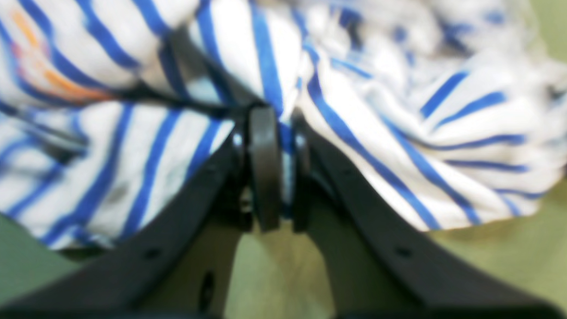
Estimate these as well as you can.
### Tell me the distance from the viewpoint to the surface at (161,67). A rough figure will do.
Around 117mm

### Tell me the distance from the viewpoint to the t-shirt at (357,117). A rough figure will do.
Around 125mm

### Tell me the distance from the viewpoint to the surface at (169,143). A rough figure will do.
Around 122mm

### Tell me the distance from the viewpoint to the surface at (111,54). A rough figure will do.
Around 111mm

